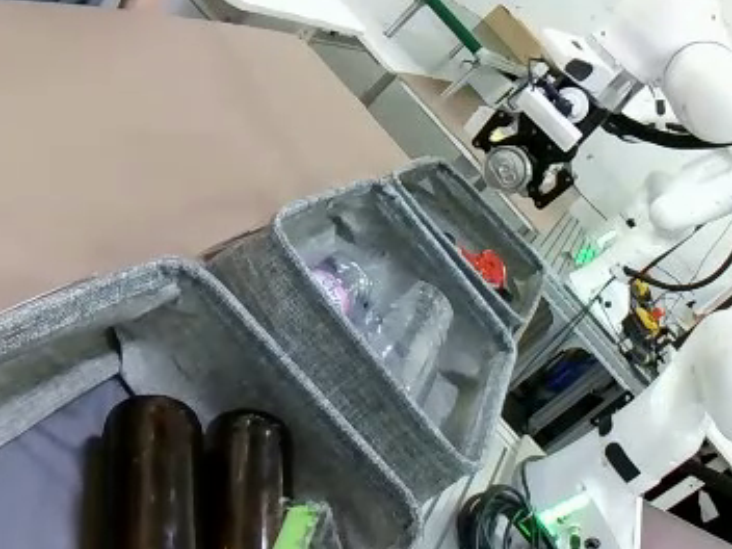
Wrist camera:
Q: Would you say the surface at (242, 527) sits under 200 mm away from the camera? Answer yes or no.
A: No.
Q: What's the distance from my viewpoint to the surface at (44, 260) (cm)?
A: 47
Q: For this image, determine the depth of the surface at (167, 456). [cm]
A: 37
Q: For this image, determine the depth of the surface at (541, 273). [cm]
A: 101
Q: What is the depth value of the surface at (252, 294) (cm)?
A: 48
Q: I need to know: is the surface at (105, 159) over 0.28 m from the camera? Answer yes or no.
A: Yes.
